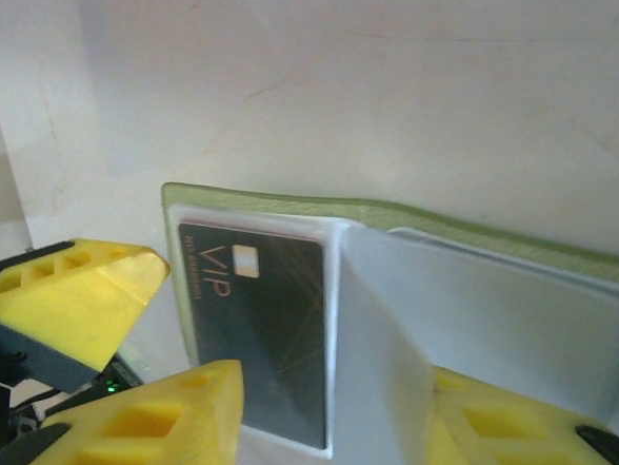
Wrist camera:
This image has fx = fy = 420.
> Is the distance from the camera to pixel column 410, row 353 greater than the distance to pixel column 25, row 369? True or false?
False
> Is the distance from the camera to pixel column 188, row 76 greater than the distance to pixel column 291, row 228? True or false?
True
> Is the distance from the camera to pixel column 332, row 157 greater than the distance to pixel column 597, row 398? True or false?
True
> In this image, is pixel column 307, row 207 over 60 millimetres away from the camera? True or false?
True
